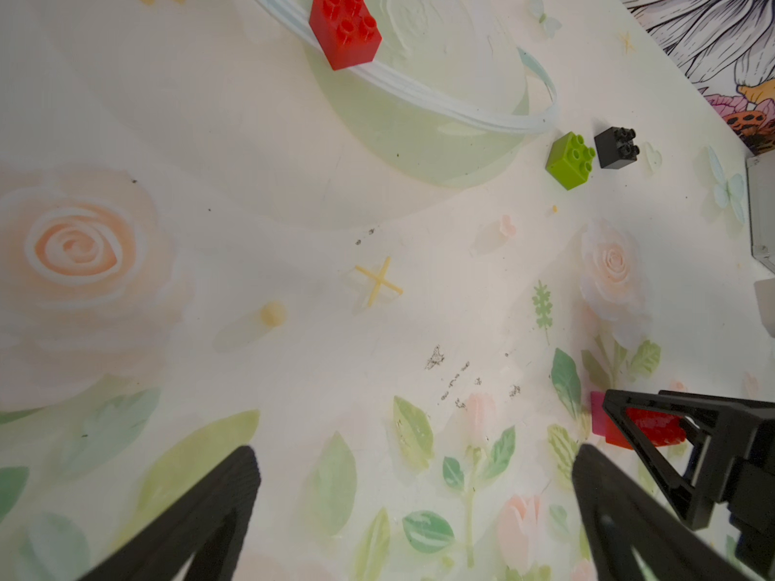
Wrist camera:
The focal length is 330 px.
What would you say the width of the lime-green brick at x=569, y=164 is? 4.2 centimetres
